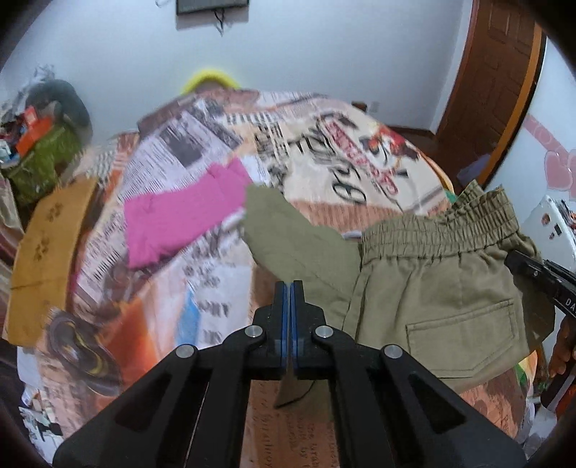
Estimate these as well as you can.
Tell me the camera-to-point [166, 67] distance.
88.0 centimetres
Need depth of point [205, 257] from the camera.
29.3 centimetres
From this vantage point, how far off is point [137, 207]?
36.1 centimetres
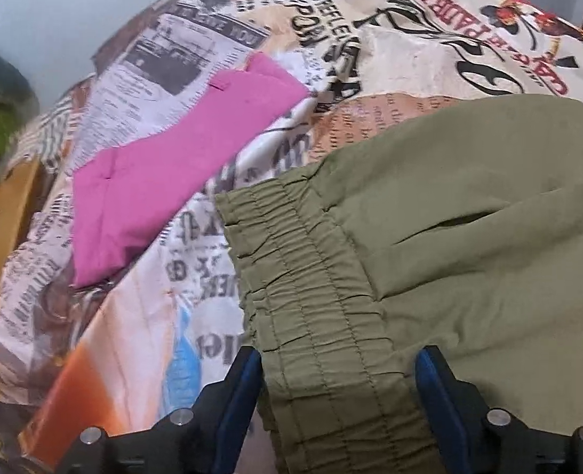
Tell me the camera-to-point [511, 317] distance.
9.9 centimetres
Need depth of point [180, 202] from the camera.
22.1 centimetres
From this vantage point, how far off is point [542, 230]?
11.3 centimetres
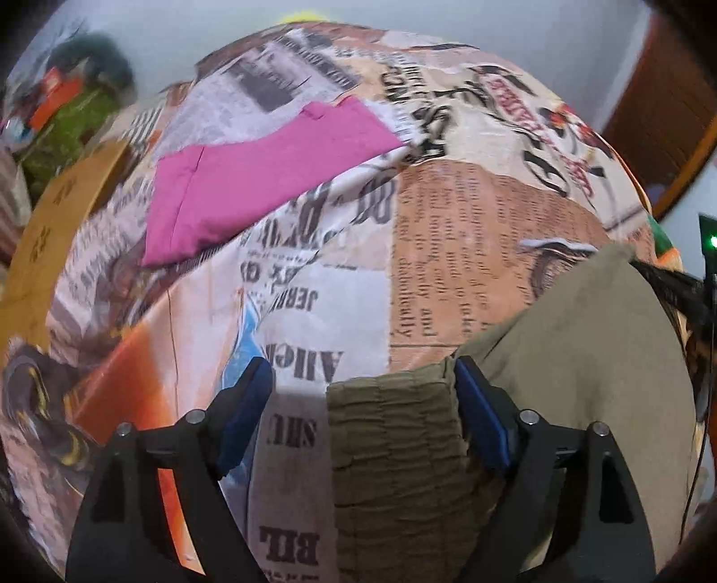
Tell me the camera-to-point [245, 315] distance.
16.7 centimetres
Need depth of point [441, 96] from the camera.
31.6 centimetres
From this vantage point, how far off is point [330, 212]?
18.4 centimetres
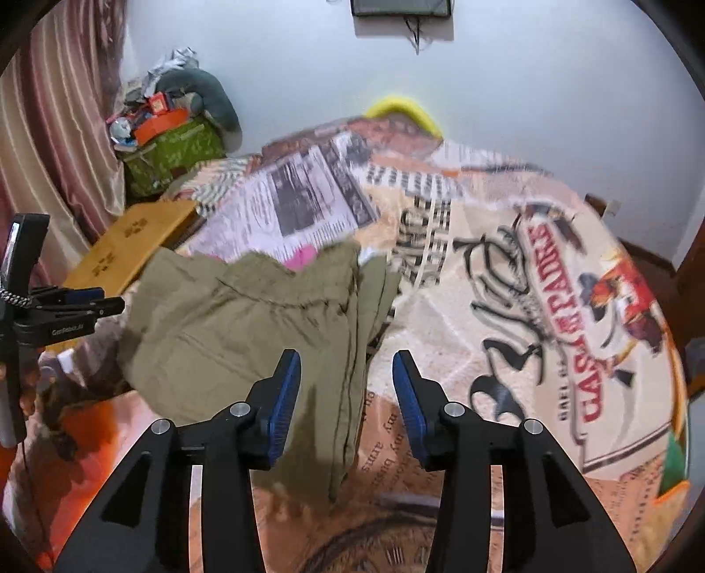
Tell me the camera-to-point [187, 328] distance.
21.6 centimetres
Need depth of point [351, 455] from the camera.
14.6 centimetres
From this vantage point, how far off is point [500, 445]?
6.4 centimetres
